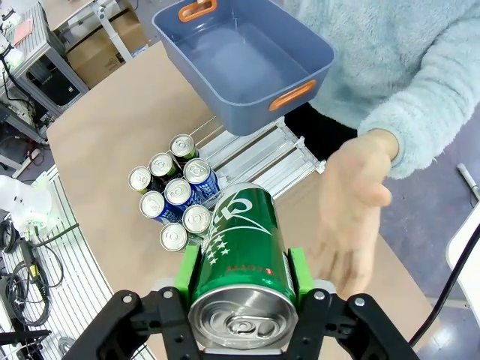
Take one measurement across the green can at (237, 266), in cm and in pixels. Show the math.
Real span ≈ 4.1 cm
Opposite edges: (199, 266), (288, 266)
Span in the image = 288 − 199 = 89 px
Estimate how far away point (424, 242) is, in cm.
136.7
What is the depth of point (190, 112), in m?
0.710
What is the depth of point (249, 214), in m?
0.153
